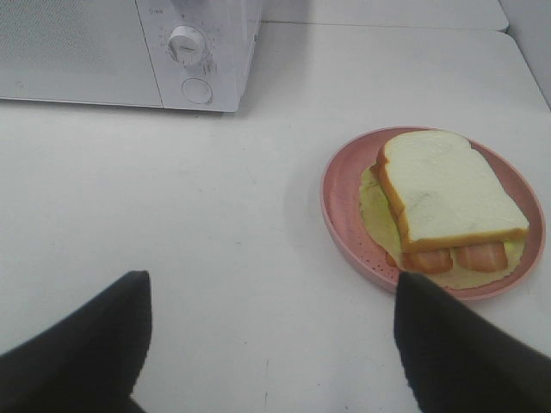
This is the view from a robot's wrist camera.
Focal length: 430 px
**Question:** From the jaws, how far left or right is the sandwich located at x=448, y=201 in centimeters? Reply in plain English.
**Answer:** The left-right offset of the sandwich located at x=448, y=201 with respect to the end effector is 16.0cm to the right.

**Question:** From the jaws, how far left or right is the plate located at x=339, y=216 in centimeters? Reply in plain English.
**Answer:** The left-right offset of the plate located at x=339, y=216 with respect to the end effector is 7.1cm to the right.

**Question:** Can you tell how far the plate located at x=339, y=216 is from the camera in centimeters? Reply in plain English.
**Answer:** Measured from the camera, the plate located at x=339, y=216 is 43.0cm away.

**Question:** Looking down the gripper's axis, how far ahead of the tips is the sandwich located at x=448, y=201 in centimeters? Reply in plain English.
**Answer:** The axial distance from the jaws to the sandwich located at x=448, y=201 is 25.3cm.

